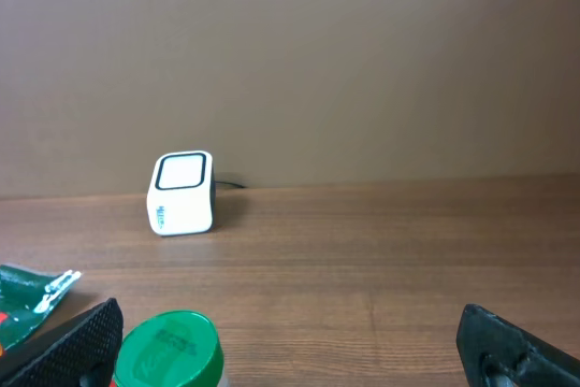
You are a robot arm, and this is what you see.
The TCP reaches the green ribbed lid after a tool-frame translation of 0.075 metres to the left, 0.110 metres down and 0.082 metres forward.
